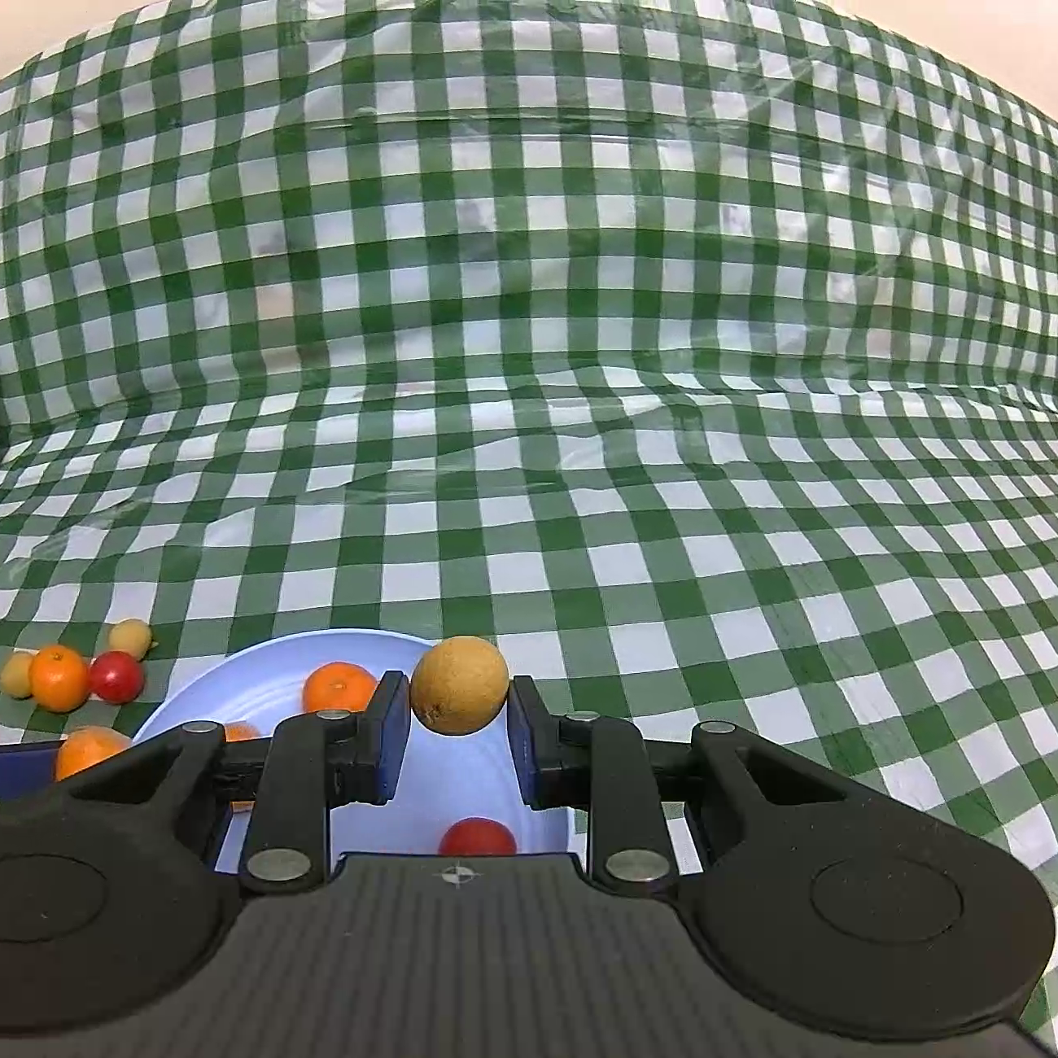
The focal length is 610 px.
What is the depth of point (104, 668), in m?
0.282
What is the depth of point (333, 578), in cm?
34.9
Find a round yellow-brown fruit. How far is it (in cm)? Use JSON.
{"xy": [461, 686], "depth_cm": 13.4}
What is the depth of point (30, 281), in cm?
43.8
